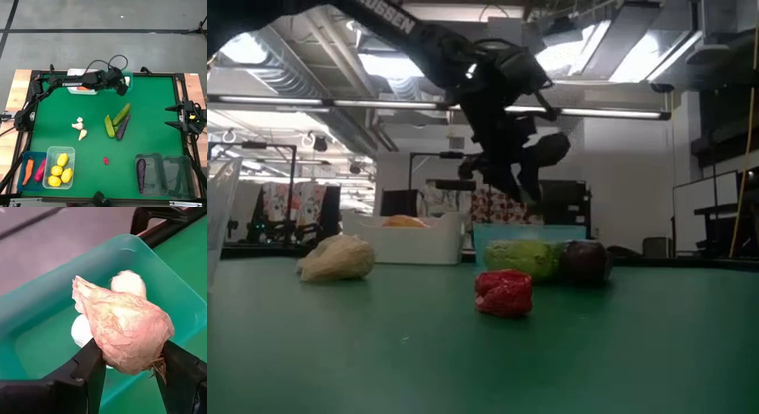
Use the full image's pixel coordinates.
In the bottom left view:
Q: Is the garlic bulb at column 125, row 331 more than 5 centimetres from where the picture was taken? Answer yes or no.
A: Yes
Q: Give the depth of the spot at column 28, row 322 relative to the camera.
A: 21.5 centimetres
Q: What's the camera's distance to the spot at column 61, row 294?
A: 21.2 centimetres
